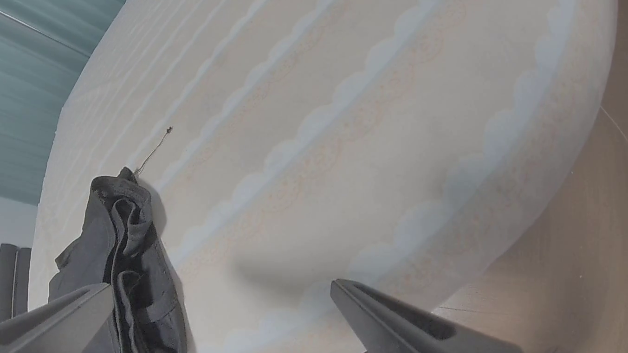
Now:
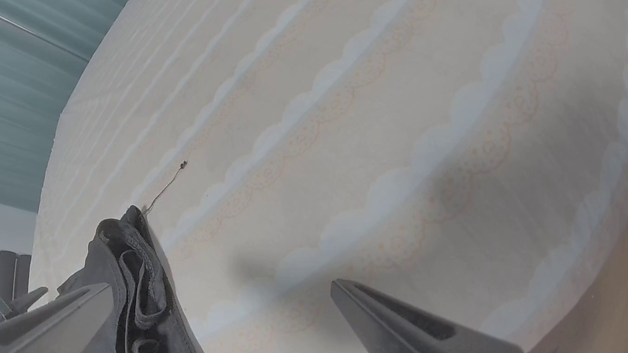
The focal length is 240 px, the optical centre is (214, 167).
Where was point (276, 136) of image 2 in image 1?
[239, 97]
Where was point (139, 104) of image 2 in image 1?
[136, 88]
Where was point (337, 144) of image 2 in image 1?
[281, 96]
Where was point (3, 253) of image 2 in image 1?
[4, 246]
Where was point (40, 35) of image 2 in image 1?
[43, 32]
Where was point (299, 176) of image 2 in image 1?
[252, 123]
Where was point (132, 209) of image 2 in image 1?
[125, 170]
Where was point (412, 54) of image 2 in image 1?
[342, 24]
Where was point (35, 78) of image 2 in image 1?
[38, 73]
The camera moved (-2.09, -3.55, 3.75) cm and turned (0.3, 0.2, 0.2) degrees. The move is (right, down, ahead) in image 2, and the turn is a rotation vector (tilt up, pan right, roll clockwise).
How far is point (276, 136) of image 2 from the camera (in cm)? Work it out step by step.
Match in image 1: (239, 97)
Lens distortion: small
With the camera's turn undone = (239, 97) rotated by (-0.3, -0.2, -0.2) degrees = (238, 98)
Disparity in x = 238 - 276 = -38 px
Pixels from centre = 238 - 214 = 24 px
Depth = (focal length * move right - pixels from centre * move ahead) / disparity = (240 * (-2.09) - 24 * 3.75) / (-38) = (-501.6 - 90) / (-38) = -591.6 / (-38) = 15.6 cm
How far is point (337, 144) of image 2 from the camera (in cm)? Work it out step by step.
Match in image 1: (281, 96)
Lens distortion: too large to triangulate
Depth: about 12.0 cm
